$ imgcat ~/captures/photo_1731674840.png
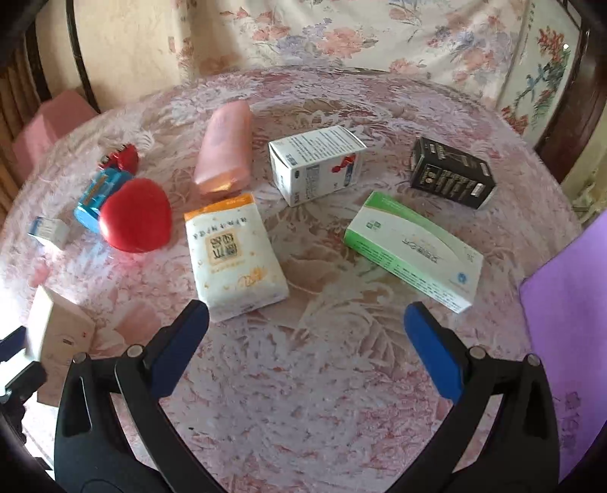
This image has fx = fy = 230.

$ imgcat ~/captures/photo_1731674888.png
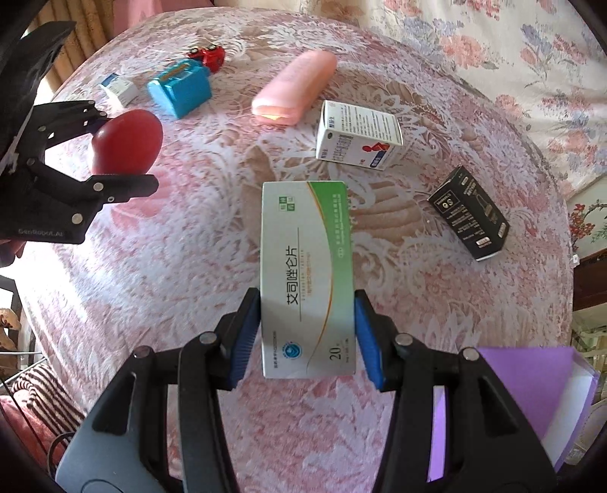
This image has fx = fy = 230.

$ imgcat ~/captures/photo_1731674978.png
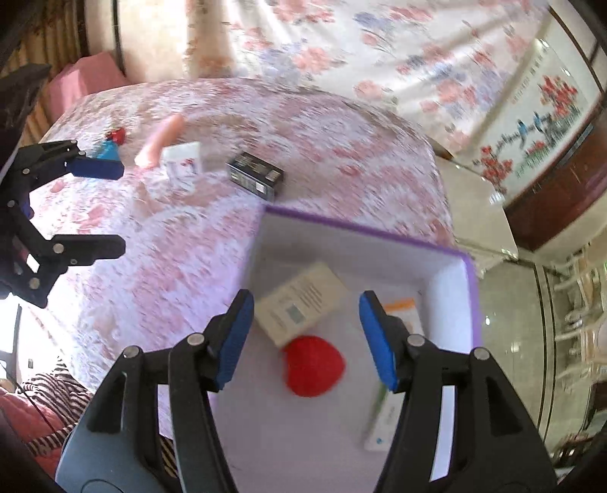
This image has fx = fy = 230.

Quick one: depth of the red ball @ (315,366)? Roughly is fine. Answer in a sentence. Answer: From the viewpoint of this photo, the red ball @ (315,366) is 20 cm away.
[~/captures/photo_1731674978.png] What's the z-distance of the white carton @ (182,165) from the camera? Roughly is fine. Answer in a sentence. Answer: The camera is separated from the white carton @ (182,165) by 32 cm.
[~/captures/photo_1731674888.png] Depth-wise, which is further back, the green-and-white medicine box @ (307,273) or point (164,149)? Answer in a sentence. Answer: Between the green-and-white medicine box @ (307,273) and point (164,149), the more distant from the lens is point (164,149).
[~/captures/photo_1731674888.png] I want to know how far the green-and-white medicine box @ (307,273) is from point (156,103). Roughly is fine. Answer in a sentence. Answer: Measured point to point, the green-and-white medicine box @ (307,273) and point (156,103) are 29 cm apart.
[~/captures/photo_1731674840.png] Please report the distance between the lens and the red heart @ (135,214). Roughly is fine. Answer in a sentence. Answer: As far as I can tell, the red heart @ (135,214) is 14 cm from the camera.
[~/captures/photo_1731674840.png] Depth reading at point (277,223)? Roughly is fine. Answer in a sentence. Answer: Along the camera's viewing axis, point (277,223) is 18 cm out.
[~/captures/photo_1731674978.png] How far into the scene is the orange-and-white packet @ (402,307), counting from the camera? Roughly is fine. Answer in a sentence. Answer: The camera sees the orange-and-white packet @ (402,307) at a depth of 26 cm.
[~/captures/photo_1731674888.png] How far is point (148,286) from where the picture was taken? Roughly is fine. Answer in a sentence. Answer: Relative to the camera, point (148,286) sits at a depth of 15 cm.
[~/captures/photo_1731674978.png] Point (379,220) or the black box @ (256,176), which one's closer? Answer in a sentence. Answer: Comparing the black box @ (256,176) and point (379,220), the smaller distance from the camera belongs to the black box @ (256,176).
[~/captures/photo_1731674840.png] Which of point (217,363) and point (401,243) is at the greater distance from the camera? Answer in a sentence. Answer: Comparing how far point (217,363) and point (401,243) are from the camera, the farther is point (401,243).
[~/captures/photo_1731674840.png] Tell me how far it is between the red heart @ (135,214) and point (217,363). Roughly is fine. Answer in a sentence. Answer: The red heart @ (135,214) and point (217,363) sit about 12 cm from each other.
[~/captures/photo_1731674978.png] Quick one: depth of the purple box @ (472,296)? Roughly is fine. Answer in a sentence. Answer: The camera's distance to the purple box @ (472,296) comes out to 20 cm.
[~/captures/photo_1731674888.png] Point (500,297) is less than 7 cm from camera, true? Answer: no
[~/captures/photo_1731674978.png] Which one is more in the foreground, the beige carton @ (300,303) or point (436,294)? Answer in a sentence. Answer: Out of the beige carton @ (300,303) and point (436,294), closest to the camera is the beige carton @ (300,303).
